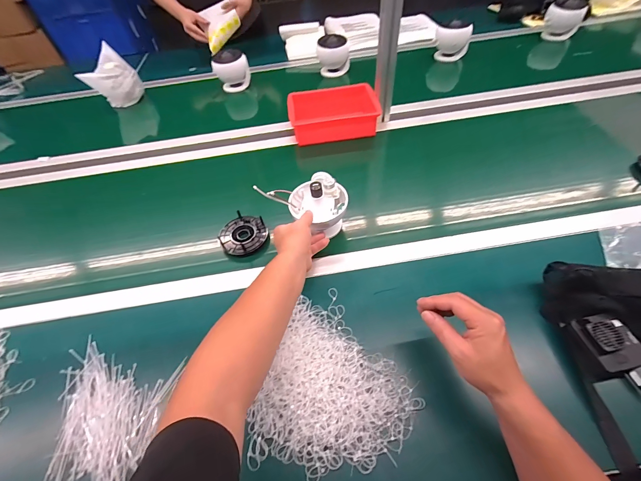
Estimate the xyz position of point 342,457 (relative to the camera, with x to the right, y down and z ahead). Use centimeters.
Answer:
(2.9, 28.8, 39.1)

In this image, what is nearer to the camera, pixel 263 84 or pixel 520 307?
pixel 520 307

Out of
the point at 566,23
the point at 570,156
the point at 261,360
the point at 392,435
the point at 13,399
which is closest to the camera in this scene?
the point at 261,360

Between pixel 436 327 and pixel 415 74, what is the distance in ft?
3.771

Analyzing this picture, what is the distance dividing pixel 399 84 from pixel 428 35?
0.676 ft

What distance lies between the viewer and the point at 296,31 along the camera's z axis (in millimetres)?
1202

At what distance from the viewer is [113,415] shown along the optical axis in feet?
1.442

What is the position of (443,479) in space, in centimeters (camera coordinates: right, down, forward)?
(16.0, 31.2, 38.5)

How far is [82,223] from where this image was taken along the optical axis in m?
1.304

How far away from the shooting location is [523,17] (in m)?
1.192

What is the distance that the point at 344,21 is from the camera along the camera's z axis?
127.2cm

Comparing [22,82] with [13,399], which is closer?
[13,399]

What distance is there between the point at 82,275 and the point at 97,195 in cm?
81.0

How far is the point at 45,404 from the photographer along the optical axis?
468mm

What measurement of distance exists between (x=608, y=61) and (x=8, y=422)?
2.187m

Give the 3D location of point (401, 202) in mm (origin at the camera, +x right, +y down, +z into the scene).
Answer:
(288, -134, 1053)

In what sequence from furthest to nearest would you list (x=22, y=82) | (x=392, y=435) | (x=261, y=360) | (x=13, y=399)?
(x=22, y=82) → (x=13, y=399) → (x=392, y=435) → (x=261, y=360)

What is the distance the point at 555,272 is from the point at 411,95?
1.015 m

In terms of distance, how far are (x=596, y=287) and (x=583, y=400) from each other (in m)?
0.166

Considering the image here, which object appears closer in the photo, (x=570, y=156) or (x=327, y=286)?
(x=327, y=286)

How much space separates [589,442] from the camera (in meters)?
0.396

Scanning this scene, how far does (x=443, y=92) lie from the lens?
1.205m

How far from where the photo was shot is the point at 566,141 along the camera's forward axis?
2.448ft
